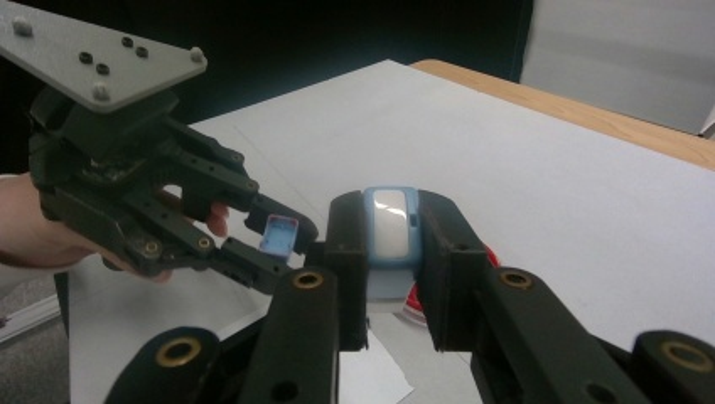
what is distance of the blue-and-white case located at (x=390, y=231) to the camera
92 mm.
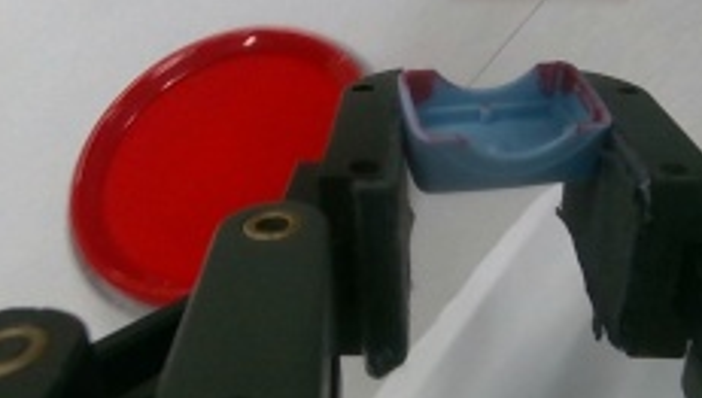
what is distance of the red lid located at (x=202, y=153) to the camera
161 mm.
